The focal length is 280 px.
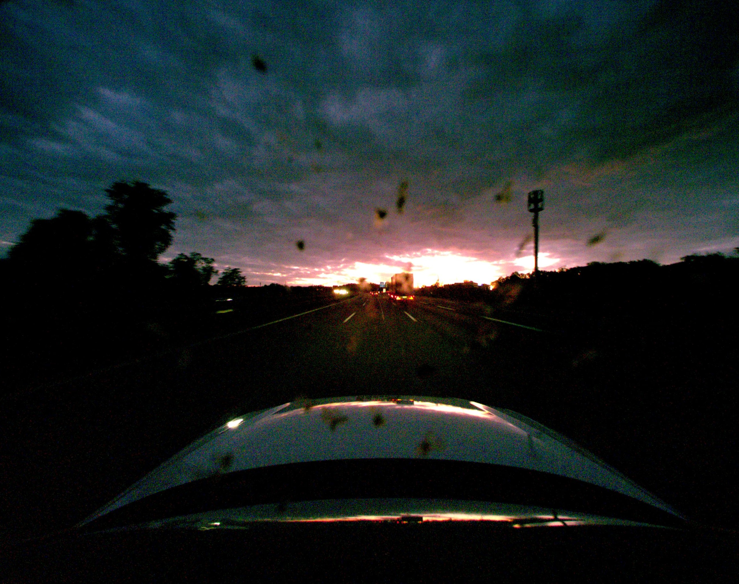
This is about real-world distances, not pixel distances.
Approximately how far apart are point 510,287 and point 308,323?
3701 cm

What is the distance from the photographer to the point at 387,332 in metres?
10.4

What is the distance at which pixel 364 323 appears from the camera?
13595 millimetres

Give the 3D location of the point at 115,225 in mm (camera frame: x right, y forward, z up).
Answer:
(-54259, 57966, 13348)

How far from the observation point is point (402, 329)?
1118 cm

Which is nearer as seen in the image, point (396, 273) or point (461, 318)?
point (461, 318)

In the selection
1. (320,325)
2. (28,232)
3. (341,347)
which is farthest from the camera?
(28,232)

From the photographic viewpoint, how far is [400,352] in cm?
687

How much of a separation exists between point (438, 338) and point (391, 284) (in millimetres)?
37515

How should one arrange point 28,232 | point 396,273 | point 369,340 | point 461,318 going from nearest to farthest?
point 369,340
point 461,318
point 396,273
point 28,232

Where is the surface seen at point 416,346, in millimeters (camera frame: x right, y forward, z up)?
(1146, 7471, -1507)

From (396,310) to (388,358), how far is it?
1620cm

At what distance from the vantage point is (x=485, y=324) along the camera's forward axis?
11.7 m

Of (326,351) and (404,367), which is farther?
(326,351)

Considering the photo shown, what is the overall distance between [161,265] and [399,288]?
63.4 meters

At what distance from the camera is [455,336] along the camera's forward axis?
908 centimetres

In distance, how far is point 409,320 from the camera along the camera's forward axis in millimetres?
14164

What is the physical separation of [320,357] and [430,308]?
56.4 ft

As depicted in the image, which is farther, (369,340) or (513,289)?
(513,289)

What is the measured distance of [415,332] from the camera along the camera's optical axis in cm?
1007

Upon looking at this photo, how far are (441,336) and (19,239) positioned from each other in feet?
307

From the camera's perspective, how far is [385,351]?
22.9 ft

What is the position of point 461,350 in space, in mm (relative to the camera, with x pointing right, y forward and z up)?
(2159, 6892, -1480)
